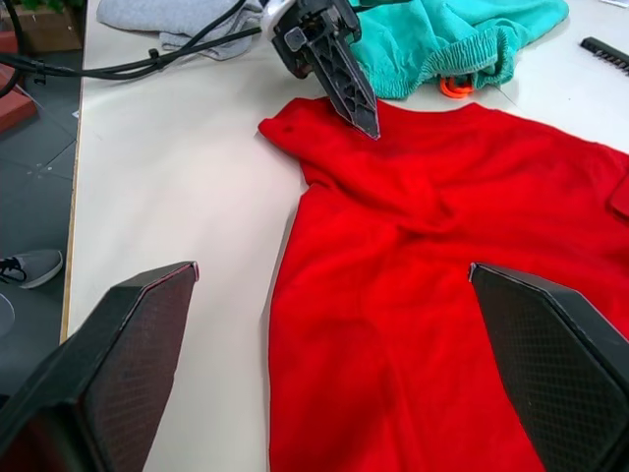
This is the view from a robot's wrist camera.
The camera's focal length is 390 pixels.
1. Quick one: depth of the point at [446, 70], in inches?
About 14 inches.
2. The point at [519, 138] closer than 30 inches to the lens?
yes
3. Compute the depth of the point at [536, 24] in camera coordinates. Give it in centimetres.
Estimated at 47 centimetres.
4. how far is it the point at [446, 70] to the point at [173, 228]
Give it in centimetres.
Around 28 centimetres, point to point.
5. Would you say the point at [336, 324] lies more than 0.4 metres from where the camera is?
no
